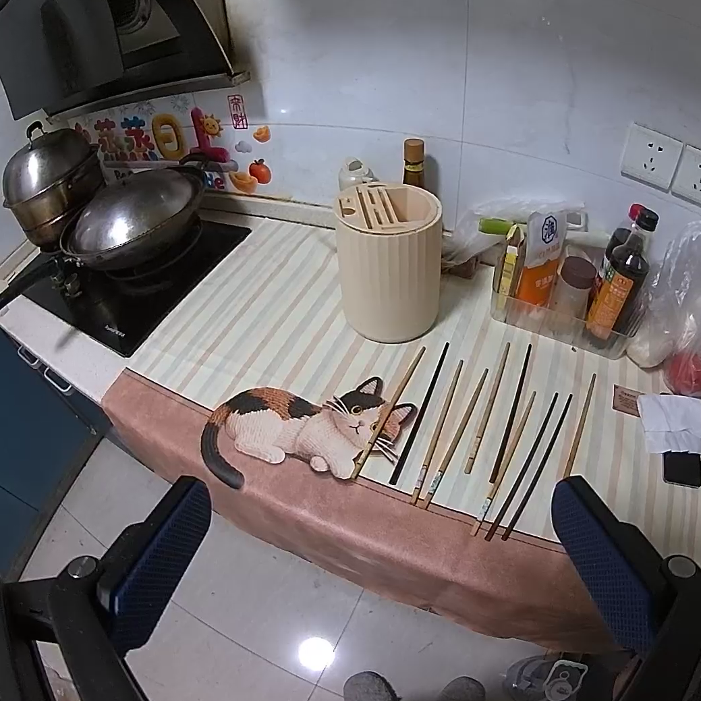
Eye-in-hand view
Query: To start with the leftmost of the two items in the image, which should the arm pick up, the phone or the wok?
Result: the wok
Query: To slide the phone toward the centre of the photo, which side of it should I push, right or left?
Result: right
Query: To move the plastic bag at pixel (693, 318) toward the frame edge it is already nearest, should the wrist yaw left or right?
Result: left
